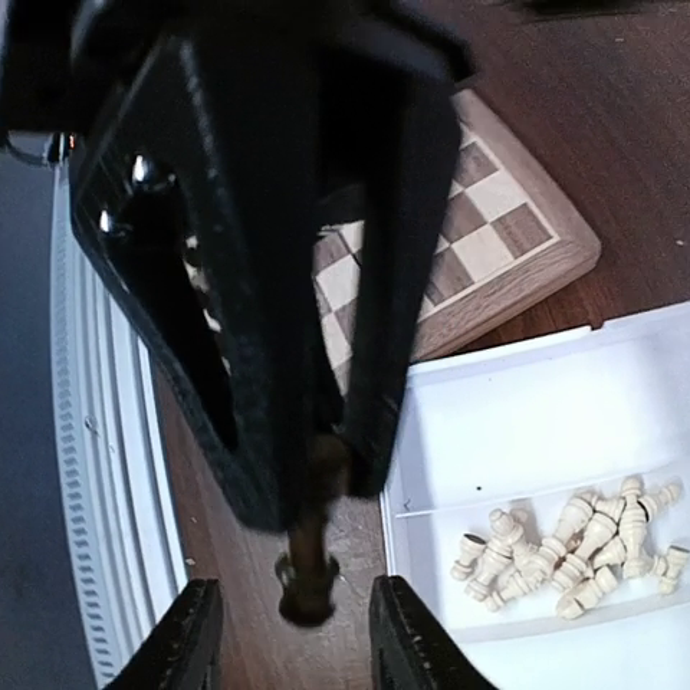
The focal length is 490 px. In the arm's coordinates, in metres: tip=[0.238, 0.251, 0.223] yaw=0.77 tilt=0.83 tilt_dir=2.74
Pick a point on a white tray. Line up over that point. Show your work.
White tray: at (529, 423)
Going straight down, the gripper lands at: (306, 598)
Offset right in the picture: about 0.064 m
Offset up in the picture: about 0.060 m
Picture right, in the arm's axes = (cos(yaw), sin(yaw)) = (cos(0.77), sin(0.77)) = (0.718, 0.696)
Picture up, in the arm's axes = (-sin(yaw), cos(yaw)) = (-0.696, 0.718)
Move = offset right * picture right + offset up * picture up = 0.064 * (0.718, 0.696) + 0.060 * (-0.696, 0.718) = (0.004, 0.088) m
New position = tip + move = (0.238, 0.251) + (0.004, 0.088) = (0.242, 0.339) m
Distance to move = sqrt(0.004^2 + 0.088^2) = 0.088 m
Lined up to begin with (within 0.02 m)? 0.088 >= 0.02, so no
